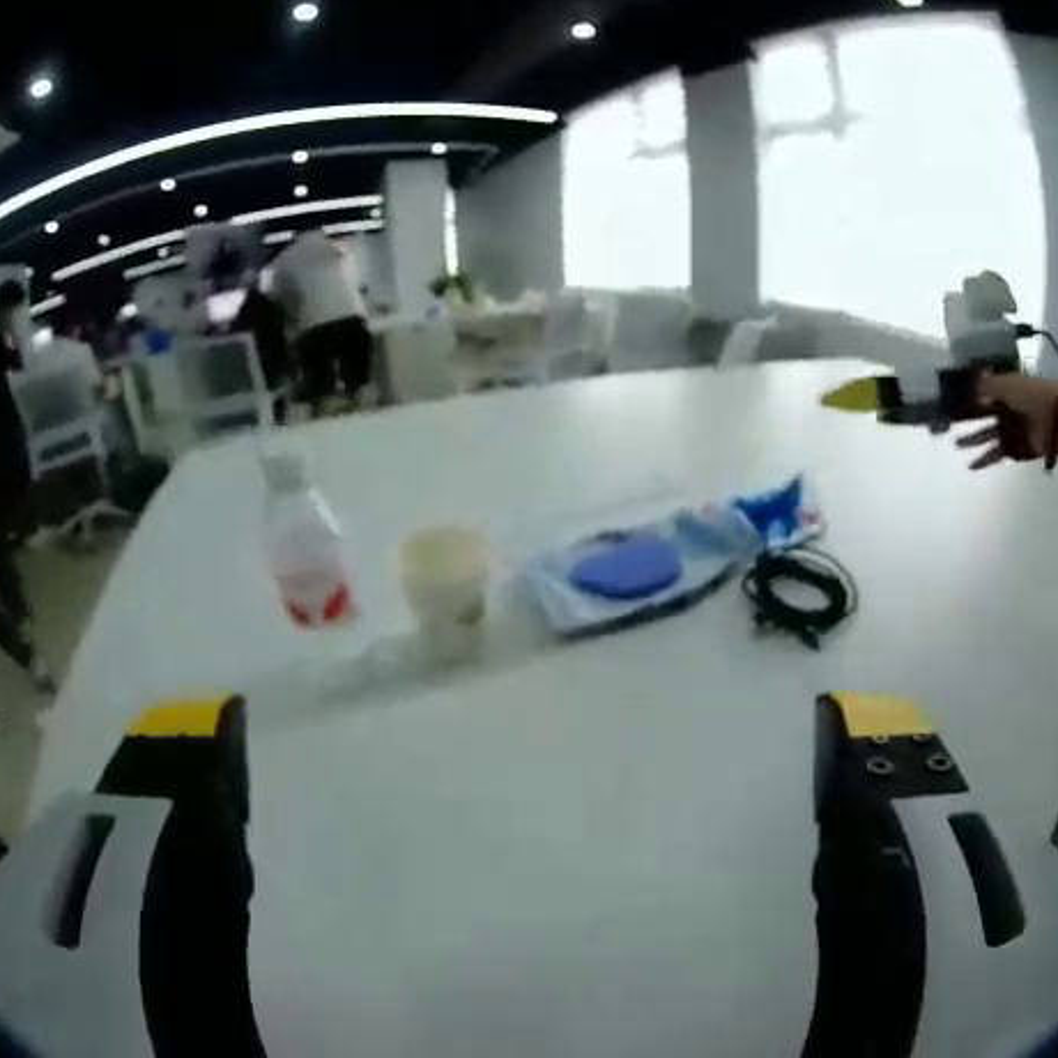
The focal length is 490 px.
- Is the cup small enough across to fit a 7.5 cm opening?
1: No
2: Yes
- 2
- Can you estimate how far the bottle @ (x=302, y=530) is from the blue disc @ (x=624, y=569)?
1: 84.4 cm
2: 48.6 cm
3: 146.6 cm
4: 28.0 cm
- 4
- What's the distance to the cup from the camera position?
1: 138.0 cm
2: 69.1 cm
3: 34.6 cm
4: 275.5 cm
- 3
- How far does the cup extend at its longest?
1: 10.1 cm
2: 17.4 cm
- 1
